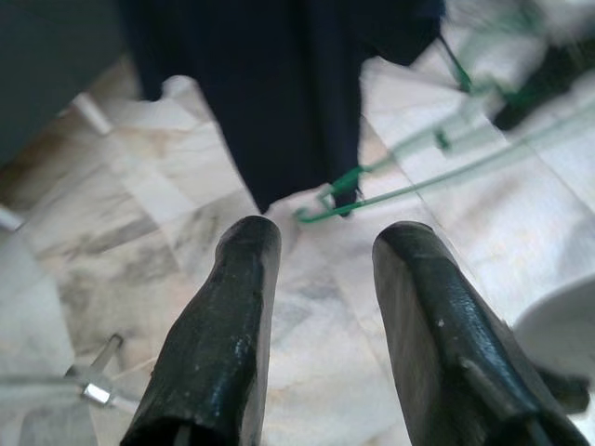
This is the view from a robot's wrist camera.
Q: Estimate depth: the surface at (145, 339). Report lengths in cm. Just the number.
A: 87.8
Q: Hey, which is nearer the camera, the surface at (306, 382) or the surface at (383, 128)?
A: surface at (306, 382)
Q: Guess how far the surface at (469, 246) is from the lens. Report lengths in cm. Just the number.
A: 85.3
Q: Looking at this photo, is the surface at (120, 217) farther from the camera than the surface at (345, 59)? True or false?
A: True
